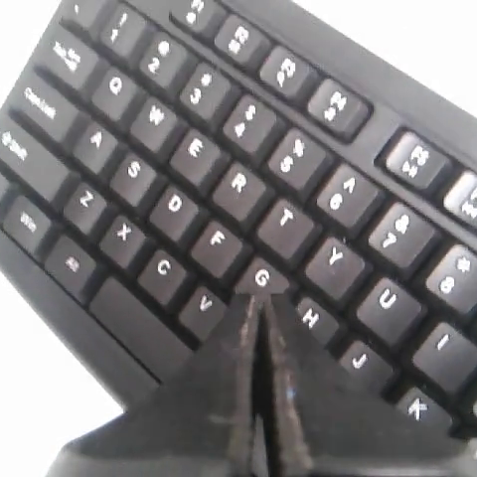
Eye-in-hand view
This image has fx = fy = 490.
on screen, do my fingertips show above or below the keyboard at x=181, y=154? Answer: Below
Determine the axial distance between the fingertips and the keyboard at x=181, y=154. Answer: 60mm
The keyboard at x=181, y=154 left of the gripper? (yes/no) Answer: Yes
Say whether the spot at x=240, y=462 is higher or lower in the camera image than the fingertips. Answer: Lower
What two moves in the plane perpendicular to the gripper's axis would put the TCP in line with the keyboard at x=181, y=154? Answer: Left 25mm / up 37mm
